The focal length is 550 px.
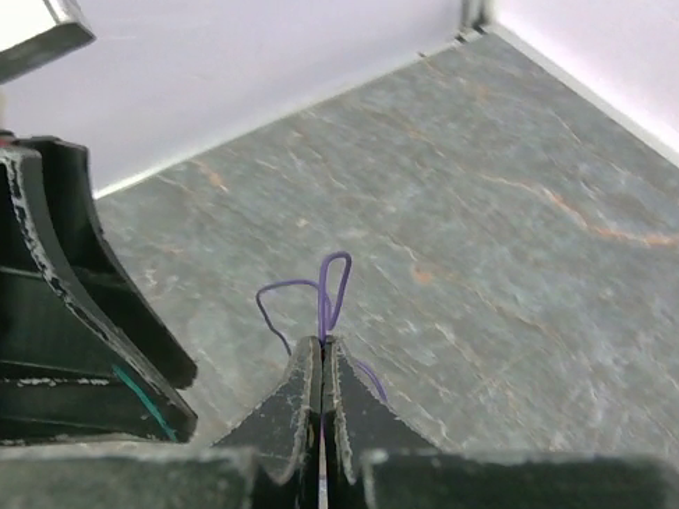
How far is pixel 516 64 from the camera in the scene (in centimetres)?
62.7

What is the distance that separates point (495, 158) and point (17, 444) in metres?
0.472

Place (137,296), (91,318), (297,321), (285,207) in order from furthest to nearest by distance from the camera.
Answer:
(285,207), (297,321), (137,296), (91,318)

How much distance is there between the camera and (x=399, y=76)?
25.08 inches

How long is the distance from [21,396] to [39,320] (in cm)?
2.9

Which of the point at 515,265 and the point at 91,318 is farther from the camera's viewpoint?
the point at 515,265

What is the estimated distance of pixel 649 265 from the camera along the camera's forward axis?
44.8cm

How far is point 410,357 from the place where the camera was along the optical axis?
16.56 inches

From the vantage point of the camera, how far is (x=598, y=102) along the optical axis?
1.880ft

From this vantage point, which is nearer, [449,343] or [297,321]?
[449,343]

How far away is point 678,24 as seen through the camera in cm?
48.7

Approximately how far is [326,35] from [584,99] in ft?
0.977

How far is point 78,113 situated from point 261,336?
330 mm

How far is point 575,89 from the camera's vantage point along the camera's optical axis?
589 mm

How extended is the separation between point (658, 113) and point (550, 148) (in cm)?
10.9

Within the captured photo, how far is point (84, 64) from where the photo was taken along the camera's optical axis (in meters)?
0.546

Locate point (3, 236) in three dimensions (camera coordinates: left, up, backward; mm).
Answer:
(105, 6, -168)

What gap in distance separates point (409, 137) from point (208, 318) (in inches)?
10.91

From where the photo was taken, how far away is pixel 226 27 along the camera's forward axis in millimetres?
591

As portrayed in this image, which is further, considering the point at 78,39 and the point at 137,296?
the point at 137,296

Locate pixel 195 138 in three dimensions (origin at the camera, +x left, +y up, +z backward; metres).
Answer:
(0.161, 0.129, -0.617)

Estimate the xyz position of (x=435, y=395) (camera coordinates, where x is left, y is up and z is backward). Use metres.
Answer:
(-0.071, -0.104, -0.399)

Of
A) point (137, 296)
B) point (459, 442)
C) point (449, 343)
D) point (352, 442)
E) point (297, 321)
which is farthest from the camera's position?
point (297, 321)
